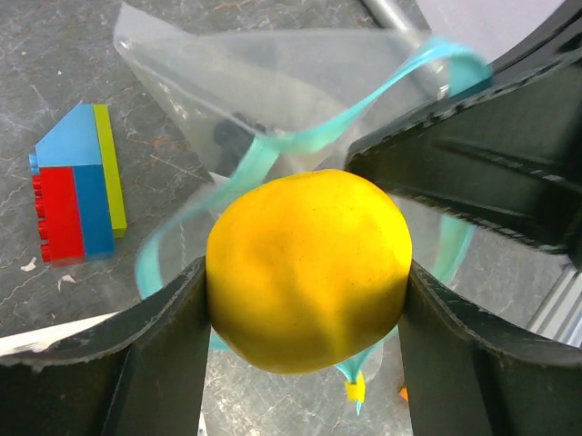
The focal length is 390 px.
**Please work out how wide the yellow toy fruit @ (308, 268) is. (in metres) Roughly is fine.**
around 0.06 metres

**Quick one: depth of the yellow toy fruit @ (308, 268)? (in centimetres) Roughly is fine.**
around 11 centimetres

